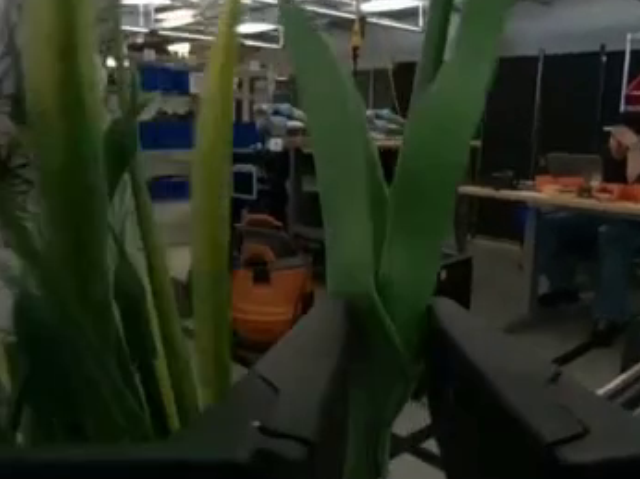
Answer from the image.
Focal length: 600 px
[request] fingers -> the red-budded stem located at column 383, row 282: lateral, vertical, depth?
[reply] left: 3 millimeters / up: 11 millimeters / back: 5 millimeters
